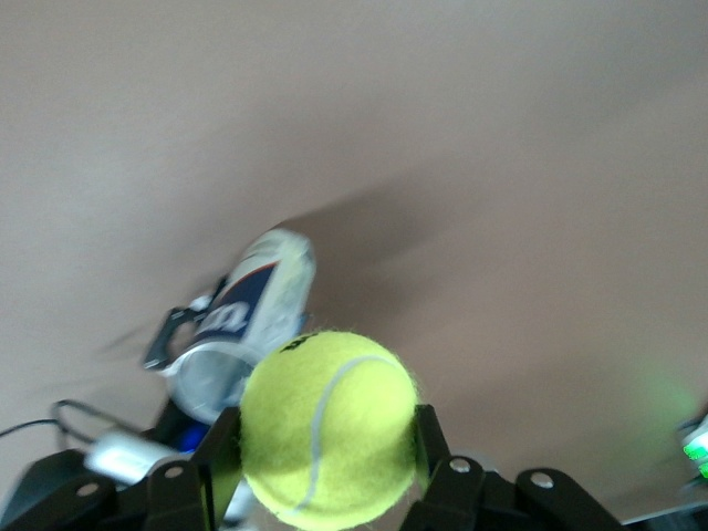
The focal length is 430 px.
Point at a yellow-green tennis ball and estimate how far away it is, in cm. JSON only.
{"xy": [328, 404], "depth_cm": 12.8}
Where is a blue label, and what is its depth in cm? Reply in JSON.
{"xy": [227, 321], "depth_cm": 30.9}
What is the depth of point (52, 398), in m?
0.59
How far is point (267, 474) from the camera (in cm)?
12.8
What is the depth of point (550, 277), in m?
0.48
